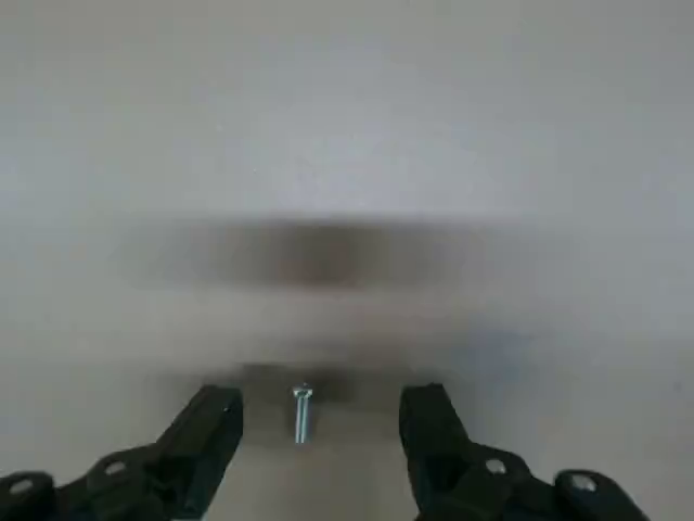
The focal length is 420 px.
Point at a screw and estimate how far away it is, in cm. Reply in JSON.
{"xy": [301, 413], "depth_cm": 19.1}
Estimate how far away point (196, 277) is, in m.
0.188
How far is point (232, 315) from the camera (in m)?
0.189
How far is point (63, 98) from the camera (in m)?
0.180
